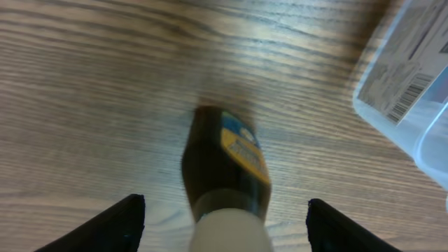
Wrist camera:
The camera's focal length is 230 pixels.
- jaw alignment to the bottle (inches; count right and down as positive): 0.0, -0.5
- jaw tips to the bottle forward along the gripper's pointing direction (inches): 0.3
